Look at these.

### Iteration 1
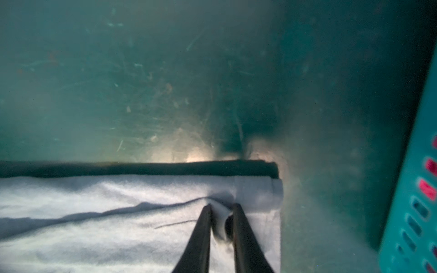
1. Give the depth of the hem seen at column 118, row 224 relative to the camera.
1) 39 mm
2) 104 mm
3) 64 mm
2

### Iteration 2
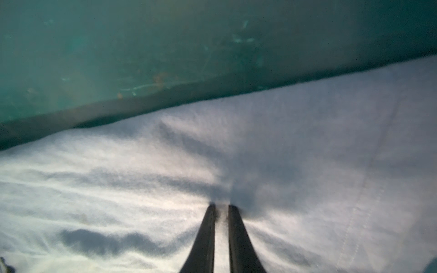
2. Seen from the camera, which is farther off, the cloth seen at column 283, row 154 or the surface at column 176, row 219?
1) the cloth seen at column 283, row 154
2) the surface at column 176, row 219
2

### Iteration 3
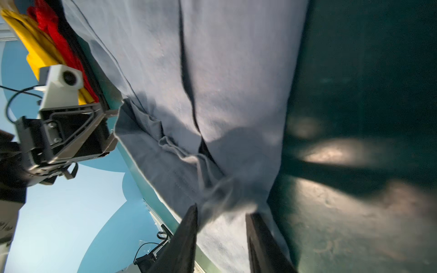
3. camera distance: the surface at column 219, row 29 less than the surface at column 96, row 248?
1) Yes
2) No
1
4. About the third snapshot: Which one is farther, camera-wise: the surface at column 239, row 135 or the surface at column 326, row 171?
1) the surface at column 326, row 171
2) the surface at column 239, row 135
2

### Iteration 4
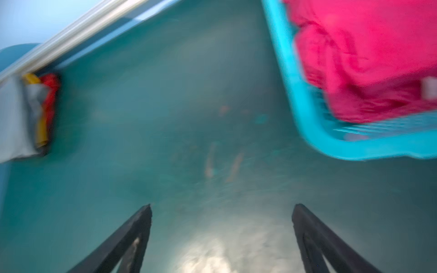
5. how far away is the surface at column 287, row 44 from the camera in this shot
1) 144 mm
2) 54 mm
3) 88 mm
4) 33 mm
1
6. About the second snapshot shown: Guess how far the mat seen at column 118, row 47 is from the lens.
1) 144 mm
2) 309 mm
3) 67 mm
3
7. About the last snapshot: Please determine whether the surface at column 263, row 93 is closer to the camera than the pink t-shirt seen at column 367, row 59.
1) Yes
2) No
2
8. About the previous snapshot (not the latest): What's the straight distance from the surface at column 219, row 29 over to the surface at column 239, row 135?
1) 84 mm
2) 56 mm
2
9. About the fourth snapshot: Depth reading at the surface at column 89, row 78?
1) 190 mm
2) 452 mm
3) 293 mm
2
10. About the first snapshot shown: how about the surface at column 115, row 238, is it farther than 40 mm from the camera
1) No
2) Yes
2
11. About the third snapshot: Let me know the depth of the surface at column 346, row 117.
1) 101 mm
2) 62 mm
2
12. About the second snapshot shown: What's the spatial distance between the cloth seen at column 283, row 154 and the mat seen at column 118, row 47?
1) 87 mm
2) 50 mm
1
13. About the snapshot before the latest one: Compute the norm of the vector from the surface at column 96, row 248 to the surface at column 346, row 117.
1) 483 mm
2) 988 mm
2
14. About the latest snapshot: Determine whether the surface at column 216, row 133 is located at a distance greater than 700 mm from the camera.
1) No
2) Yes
1
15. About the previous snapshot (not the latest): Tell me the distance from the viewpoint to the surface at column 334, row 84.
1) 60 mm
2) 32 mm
1
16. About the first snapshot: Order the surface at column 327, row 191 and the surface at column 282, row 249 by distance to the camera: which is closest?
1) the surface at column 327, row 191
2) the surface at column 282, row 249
1
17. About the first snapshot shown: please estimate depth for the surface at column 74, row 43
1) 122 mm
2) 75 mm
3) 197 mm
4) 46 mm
2
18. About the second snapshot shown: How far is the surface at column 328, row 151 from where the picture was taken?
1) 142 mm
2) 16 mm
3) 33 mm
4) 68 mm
4
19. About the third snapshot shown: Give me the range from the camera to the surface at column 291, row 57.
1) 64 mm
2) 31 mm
1
